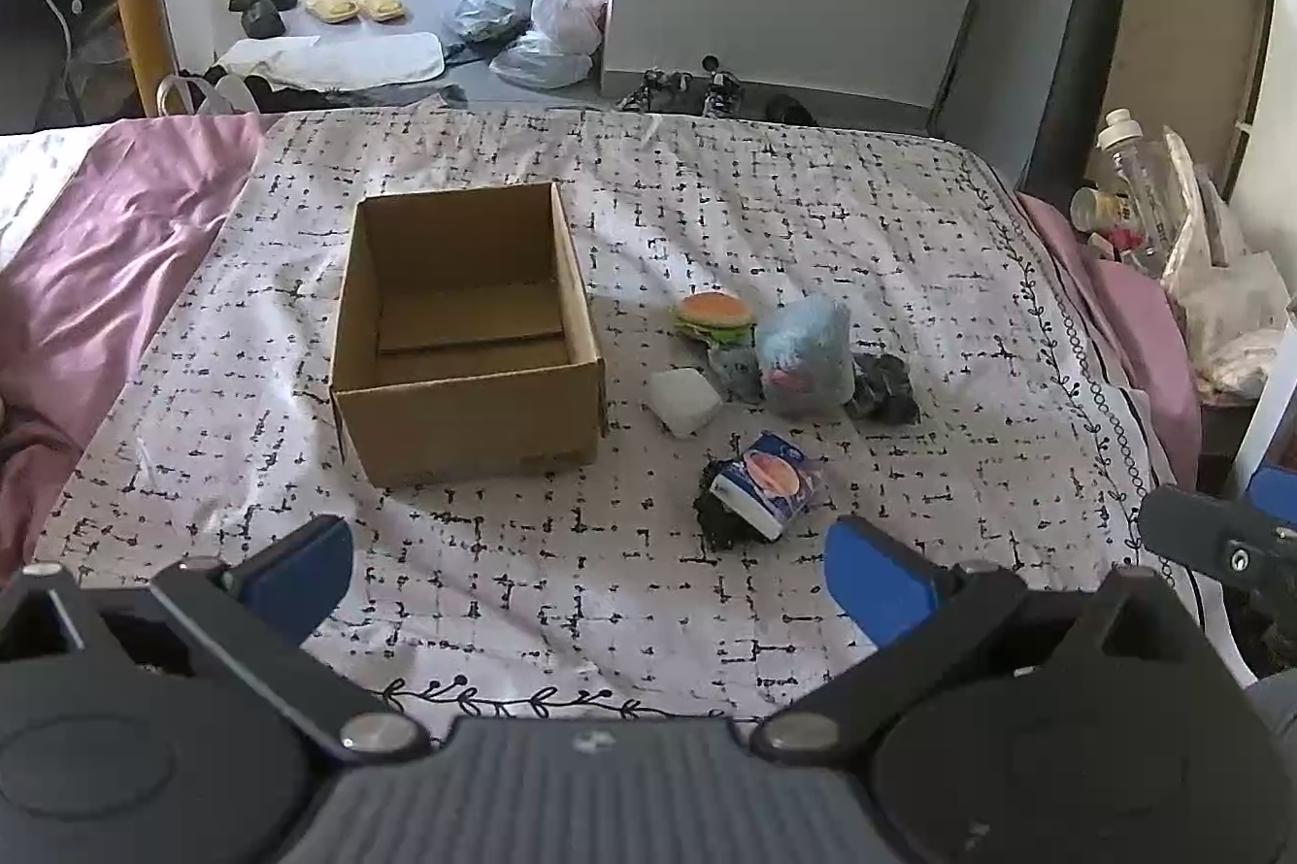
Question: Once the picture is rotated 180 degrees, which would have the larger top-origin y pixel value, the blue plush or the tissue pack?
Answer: the blue plush

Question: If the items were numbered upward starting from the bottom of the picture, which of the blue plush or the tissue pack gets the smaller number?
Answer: the tissue pack

